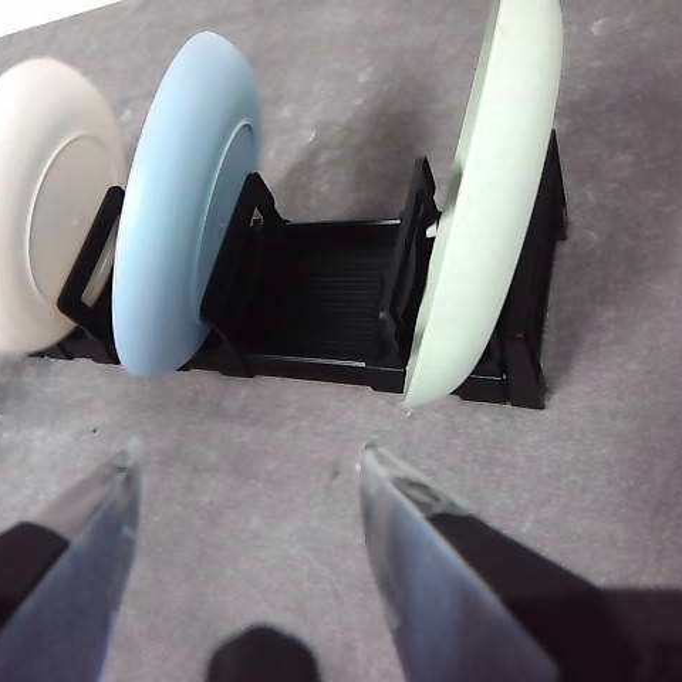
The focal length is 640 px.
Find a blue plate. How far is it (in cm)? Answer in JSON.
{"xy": [195, 157], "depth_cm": 29.7}
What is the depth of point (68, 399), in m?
0.501
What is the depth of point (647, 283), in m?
0.341
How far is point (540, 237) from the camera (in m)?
0.300
